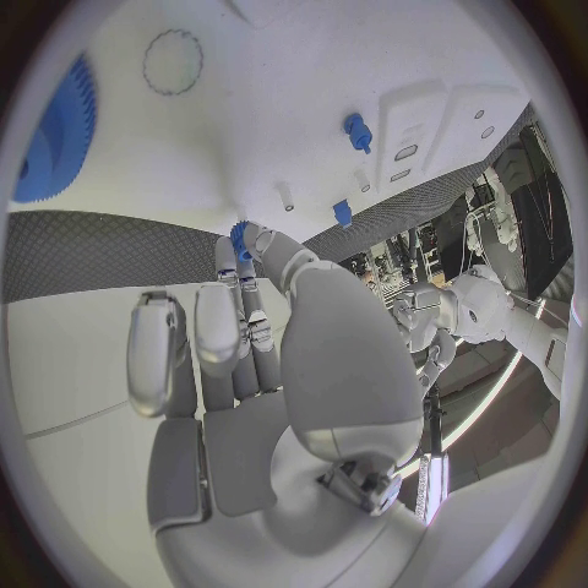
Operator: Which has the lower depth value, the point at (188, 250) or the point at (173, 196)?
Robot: The point at (173, 196).
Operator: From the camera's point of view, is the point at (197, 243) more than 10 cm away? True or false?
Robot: True.
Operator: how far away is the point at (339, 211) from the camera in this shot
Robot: Roughly 18.6 cm.
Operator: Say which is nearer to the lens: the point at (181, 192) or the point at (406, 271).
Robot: The point at (181, 192).
